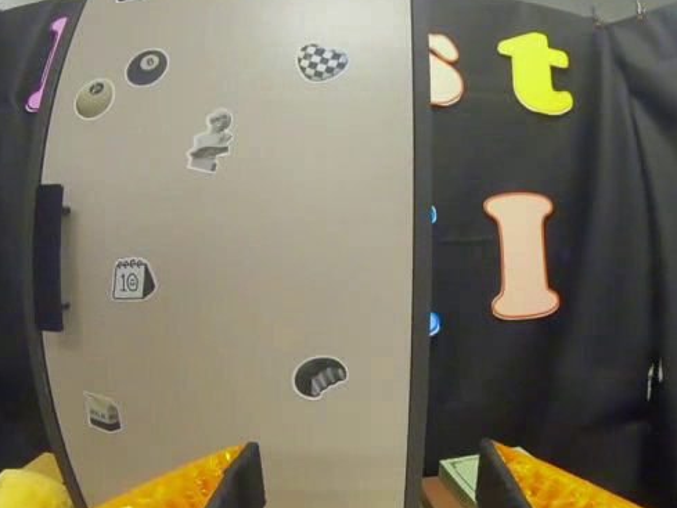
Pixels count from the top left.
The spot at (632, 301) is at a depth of 84.0 centimetres.
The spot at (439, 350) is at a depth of 105.0 centimetres.
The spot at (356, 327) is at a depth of 37.3 centimetres.
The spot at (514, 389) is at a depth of 105.5 centimetres.
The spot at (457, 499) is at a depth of 64.0 centimetres.
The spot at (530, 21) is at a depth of 112.9 centimetres.
